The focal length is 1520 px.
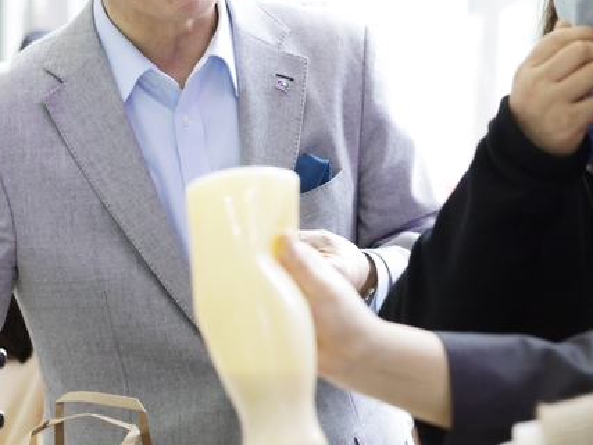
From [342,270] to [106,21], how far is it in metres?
0.71

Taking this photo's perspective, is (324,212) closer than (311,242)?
No

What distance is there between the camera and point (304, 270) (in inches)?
47.5

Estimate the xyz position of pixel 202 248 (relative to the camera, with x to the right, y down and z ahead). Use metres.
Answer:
(-0.07, 0.02, 1.14)

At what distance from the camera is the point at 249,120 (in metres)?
2.27

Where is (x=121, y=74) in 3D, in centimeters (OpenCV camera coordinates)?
(-26, -22, 230)

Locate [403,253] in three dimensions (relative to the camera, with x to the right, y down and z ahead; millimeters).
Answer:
(153, 45, 2164)

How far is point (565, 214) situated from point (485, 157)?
140mm

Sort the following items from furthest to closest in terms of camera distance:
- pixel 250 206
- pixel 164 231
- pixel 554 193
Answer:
pixel 164 231
pixel 554 193
pixel 250 206

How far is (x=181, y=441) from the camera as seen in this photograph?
2.19 meters

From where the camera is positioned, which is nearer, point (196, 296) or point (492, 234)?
point (196, 296)

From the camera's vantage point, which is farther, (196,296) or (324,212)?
(324,212)

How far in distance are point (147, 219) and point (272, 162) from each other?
21 cm

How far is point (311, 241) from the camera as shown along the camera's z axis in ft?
6.22

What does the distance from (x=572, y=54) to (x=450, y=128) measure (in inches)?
292

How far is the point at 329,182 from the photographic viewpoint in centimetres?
227

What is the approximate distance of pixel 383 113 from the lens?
2.38m

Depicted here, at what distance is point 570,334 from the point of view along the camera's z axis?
189 cm

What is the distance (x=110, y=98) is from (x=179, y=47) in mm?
145

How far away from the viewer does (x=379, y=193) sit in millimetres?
2347

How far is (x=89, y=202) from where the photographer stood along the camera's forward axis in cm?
222

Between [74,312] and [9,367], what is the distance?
4.53ft

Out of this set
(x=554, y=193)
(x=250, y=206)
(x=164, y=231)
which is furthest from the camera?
(x=164, y=231)
